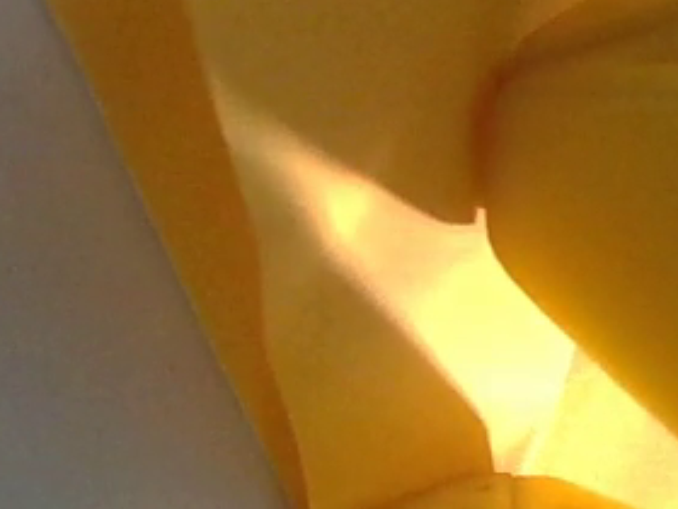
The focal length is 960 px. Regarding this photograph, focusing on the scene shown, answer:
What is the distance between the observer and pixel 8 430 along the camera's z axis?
71 mm

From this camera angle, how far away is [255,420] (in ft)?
0.263

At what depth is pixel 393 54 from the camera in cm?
7.7

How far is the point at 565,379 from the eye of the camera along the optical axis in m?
0.098

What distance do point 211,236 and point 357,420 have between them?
0.072 ft

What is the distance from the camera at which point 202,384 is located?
7.7cm

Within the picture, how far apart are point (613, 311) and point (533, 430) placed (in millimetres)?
38

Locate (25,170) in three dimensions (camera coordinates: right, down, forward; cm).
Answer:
(-2.1, -0.6, 6.7)

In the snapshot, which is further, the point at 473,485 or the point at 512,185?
the point at 473,485

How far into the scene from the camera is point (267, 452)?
8.1 centimetres

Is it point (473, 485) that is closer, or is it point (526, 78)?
point (526, 78)

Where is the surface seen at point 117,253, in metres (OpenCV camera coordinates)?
(-0.015, 0.000, 0.072)

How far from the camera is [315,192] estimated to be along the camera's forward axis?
0.251 ft

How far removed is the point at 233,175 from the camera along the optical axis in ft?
0.240

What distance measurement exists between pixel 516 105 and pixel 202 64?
0.90 inches

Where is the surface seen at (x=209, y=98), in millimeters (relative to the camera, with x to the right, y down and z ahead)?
(-9, -11, 71)

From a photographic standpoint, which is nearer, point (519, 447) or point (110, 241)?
point (110, 241)

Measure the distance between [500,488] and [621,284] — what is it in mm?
33

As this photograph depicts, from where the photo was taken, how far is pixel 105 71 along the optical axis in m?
0.067

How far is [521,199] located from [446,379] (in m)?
0.027

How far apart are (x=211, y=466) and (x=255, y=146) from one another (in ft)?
0.084
